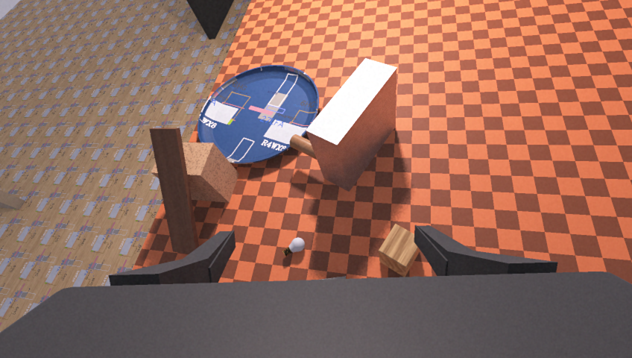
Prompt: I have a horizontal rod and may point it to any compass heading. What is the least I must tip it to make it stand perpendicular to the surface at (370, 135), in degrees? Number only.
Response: 0

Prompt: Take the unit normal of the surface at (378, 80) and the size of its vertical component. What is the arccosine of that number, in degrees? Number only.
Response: 0

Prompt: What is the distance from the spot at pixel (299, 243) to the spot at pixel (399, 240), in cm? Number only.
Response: 15

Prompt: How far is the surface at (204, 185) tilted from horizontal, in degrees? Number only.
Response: 90

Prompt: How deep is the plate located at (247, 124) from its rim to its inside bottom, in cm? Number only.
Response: 2

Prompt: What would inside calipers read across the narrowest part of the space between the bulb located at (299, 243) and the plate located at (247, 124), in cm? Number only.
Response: 16

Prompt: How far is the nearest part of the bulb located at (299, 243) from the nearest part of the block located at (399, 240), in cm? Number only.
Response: 12

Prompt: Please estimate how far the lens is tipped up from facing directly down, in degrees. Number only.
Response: 32

